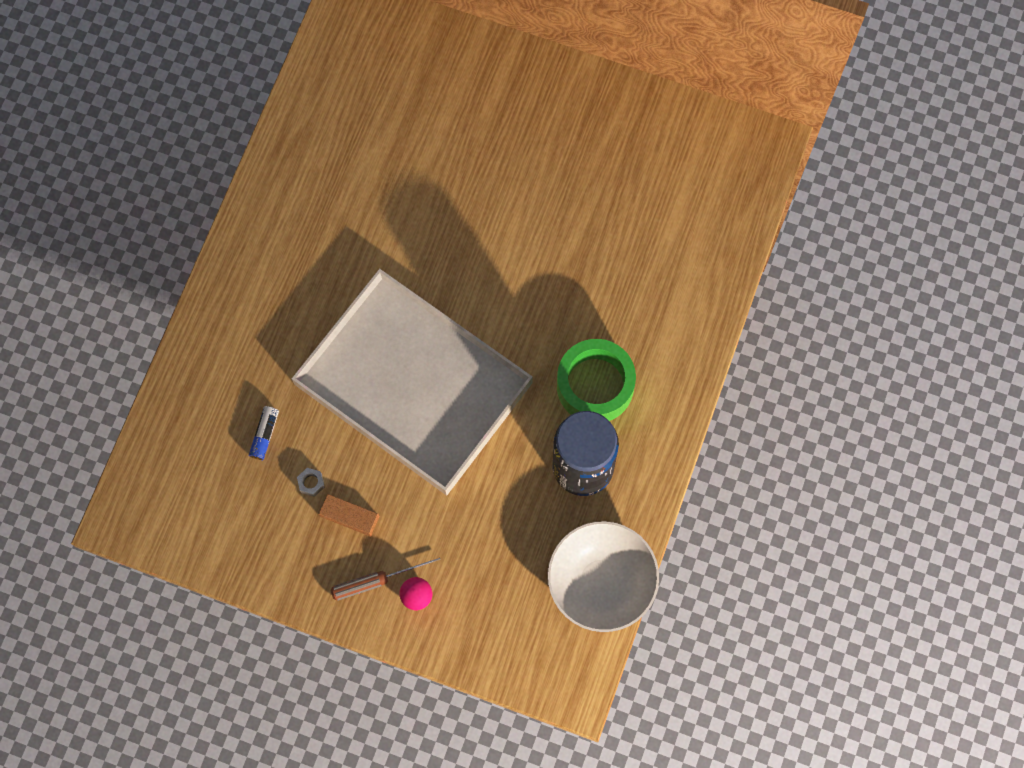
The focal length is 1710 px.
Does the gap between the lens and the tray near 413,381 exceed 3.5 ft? Yes
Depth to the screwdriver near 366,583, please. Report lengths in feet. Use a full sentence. The distance from the camera to the screwdriver near 366,583 is 7.3 ft.
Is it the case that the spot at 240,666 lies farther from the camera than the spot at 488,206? Yes
